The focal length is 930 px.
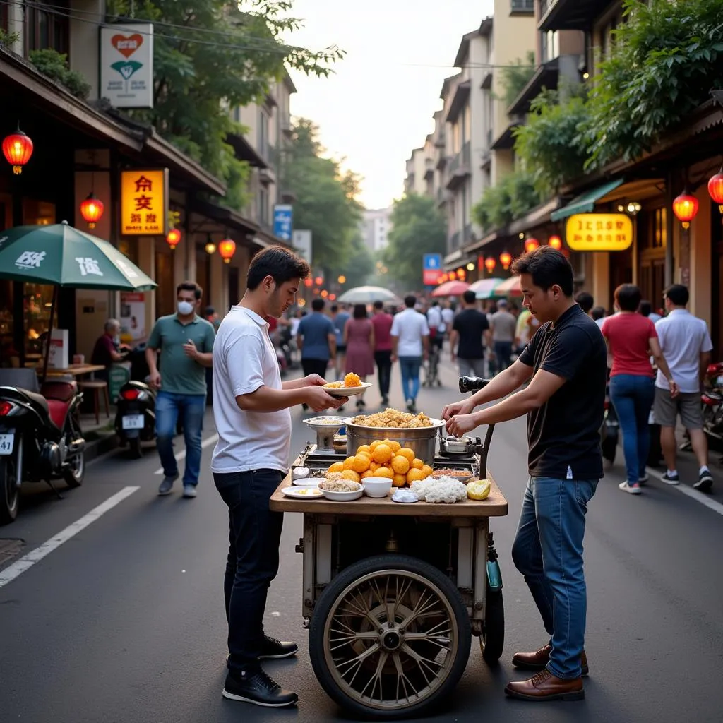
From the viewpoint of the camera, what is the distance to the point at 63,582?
6.27 metres

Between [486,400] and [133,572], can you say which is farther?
[133,572]

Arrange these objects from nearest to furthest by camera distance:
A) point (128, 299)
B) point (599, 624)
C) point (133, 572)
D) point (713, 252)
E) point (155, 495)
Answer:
point (599, 624) → point (133, 572) → point (155, 495) → point (713, 252) → point (128, 299)

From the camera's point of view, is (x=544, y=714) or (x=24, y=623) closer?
(x=544, y=714)

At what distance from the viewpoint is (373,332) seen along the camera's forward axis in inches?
680

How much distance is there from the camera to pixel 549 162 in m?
20.0

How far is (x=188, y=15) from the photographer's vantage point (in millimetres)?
19812

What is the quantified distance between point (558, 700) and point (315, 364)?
12271 millimetres

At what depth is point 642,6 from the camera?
13.0m

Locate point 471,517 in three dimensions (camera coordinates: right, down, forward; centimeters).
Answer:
(49, 70, 414)

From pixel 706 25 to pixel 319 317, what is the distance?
25.0 ft

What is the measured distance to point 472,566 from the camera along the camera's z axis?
4254 mm

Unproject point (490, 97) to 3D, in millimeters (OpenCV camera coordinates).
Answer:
(5542, -11373, 39812)

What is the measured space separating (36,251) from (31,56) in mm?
5188

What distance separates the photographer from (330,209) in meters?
54.3

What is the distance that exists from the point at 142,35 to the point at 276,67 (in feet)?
15.5

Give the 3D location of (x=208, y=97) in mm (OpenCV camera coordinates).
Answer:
(-3491, -6023, 21141)

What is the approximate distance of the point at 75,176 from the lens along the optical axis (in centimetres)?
1691

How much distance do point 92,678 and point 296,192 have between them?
50.9 metres

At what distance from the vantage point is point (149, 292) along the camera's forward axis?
2020 centimetres

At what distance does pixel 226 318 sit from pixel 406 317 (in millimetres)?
12379

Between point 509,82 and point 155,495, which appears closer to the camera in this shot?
point 155,495

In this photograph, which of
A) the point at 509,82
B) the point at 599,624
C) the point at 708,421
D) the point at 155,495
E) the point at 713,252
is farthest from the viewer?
the point at 509,82
